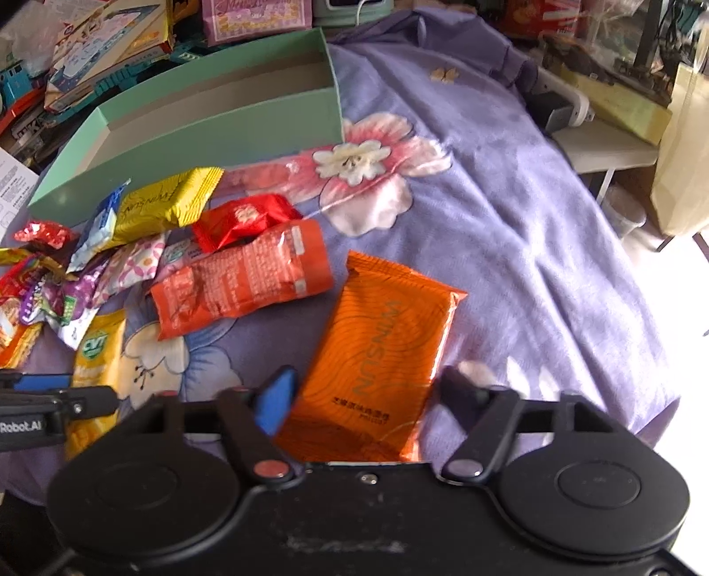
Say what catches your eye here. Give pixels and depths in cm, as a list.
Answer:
- orange packet [385,350]: 13.9 cm
- purple floral bedspread [509,186]: 23.9 cm

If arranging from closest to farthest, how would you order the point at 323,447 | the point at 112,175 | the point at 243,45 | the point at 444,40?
the point at 323,447
the point at 112,175
the point at 243,45
the point at 444,40

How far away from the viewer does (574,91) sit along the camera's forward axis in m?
0.315

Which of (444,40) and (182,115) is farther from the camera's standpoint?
(444,40)

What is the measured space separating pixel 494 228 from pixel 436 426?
140 mm

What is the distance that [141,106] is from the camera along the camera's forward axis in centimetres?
36.3

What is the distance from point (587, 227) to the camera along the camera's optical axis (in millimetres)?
222

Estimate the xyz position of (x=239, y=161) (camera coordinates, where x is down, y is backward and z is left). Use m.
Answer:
(-0.120, -0.269, 0.117)

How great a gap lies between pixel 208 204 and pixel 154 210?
0.055 m

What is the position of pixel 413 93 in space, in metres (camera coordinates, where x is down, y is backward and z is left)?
(-0.222, -0.318, -0.051)

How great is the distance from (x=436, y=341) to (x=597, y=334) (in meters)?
0.124

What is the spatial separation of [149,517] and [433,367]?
0.116 meters

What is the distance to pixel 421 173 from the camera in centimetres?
24.3

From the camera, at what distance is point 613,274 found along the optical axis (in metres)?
0.199

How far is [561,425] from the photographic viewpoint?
0.222ft

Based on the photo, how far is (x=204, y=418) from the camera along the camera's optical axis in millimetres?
81

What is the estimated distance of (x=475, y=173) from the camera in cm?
24.7

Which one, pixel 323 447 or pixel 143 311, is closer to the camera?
pixel 323 447
